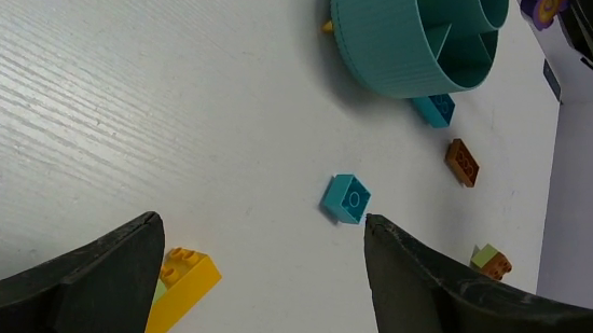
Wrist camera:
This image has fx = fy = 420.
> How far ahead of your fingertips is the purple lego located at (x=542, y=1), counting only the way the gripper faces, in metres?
Roughly 0.240m ahead of the tips.
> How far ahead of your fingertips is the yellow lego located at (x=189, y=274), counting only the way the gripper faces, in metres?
Roughly 0.030m ahead of the tips.
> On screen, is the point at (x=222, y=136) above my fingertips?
Yes.
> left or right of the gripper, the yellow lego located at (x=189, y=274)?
It's left for the yellow lego located at (x=189, y=274).
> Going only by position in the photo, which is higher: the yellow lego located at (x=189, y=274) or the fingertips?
In the photo, the fingertips appear higher than the yellow lego located at (x=189, y=274).
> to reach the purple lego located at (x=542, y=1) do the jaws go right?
Yes.
